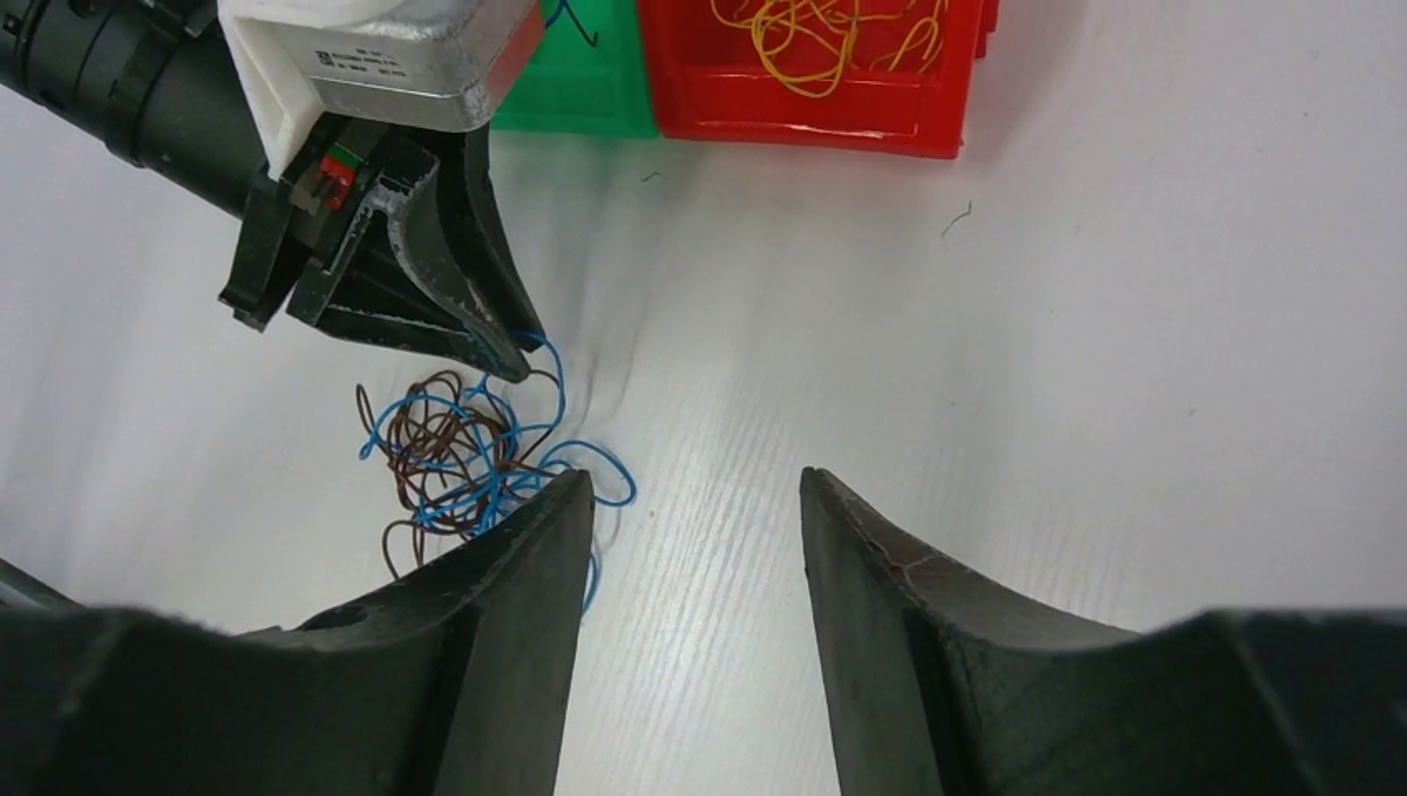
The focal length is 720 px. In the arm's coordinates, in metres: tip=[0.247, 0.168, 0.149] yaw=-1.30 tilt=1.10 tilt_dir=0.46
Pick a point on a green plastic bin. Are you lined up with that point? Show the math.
Green plastic bin: at (578, 92)
Going straight down, the gripper lands at: (823, 504)
Offset right in the picture ≈ -0.089 m
Offset up in the picture ≈ 0.170 m
Picture right, in the arm's axes = (cos(yaw), sin(yaw)) = (cos(-1.30), sin(-1.30)) = (0.267, -0.964)
Picture up, in the arm's axes = (-sin(yaw), cos(yaw)) = (0.964, 0.267)
Move = offset right × picture right + offset up × picture up = -0.089 × (0.267, -0.964) + 0.170 × (0.964, 0.267) = (0.140, 0.131) m
New position = tip + move = (0.247, 0.168) + (0.140, 0.131) = (0.387, 0.299) m
Length of the move = √(0.140² + 0.131²) = 0.192 m
Lined up (within 0.02 m)? 0.192 ≥ 0.02, so no
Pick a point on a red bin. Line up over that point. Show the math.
Red bin: at (891, 111)
Going straight down, the gripper lands at: (823, 504)
Offset right in the picture ≈ 0.036 m
Offset up in the picture ≈ 0.136 m
Picture right, in the arm's axes = (cos(yaw), sin(yaw)) = (cos(-1.30), sin(-1.30)) = (0.267, -0.964)
Picture up, in the arm's axes = (-sin(yaw), cos(yaw)) = (0.964, 0.267)
Move = offset right × picture right + offset up × picture up = 0.036 × (0.267, -0.964) + 0.136 × (0.964, 0.267) = (0.141, 0.002) m
New position = tip + move = (0.247, 0.168) + (0.141, 0.002) = (0.388, 0.170) m
Length of the move = √(0.141² + 0.002²) = 0.141 m
Lined up before moving (within 0.02 m)? 0.141 ≥ 0.02, so no
